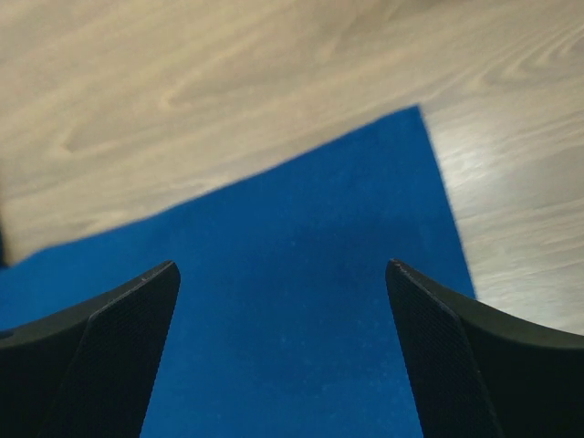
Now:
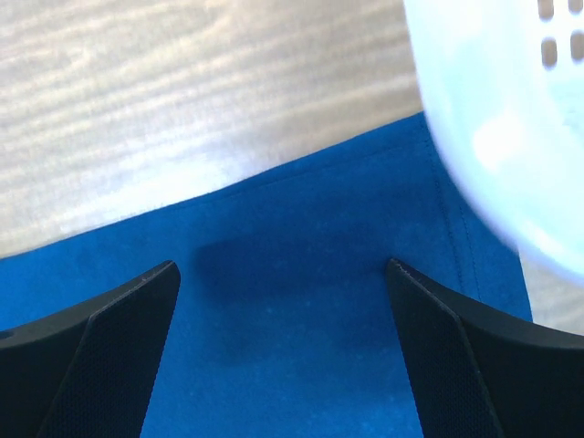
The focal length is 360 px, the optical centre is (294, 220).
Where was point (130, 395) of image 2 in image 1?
on the gripper
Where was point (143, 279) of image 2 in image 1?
on the gripper
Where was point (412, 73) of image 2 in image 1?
out of view
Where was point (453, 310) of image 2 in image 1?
on the gripper
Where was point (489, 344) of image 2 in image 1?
on the gripper
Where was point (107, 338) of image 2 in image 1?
on the gripper
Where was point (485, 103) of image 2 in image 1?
out of view
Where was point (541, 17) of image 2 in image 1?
out of view
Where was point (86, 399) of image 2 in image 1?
on the gripper
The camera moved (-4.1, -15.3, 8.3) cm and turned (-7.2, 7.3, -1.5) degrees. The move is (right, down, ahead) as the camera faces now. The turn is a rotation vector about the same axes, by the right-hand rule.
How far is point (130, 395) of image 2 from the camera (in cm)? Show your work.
In image 1: it moves with the camera, so can't triangulate
Estimated depth: about 10.5 cm
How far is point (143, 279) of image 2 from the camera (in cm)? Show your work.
In image 1: it moves with the camera, so can't triangulate
Estimated depth: about 12.1 cm
